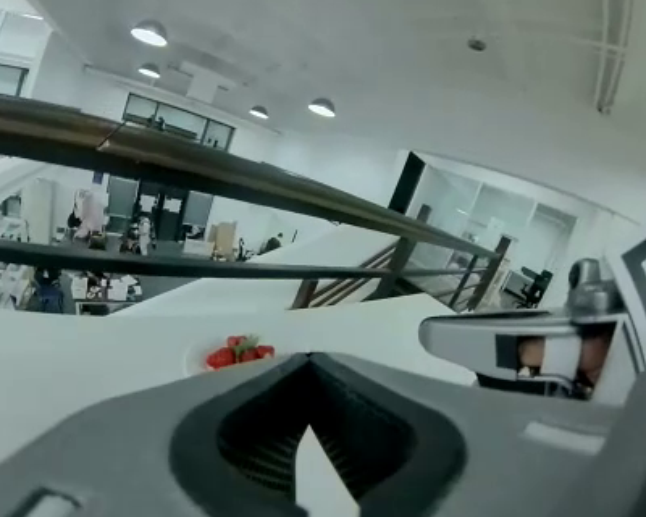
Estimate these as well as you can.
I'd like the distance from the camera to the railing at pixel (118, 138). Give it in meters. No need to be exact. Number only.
0.3
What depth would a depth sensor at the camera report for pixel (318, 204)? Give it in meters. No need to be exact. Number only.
0.6
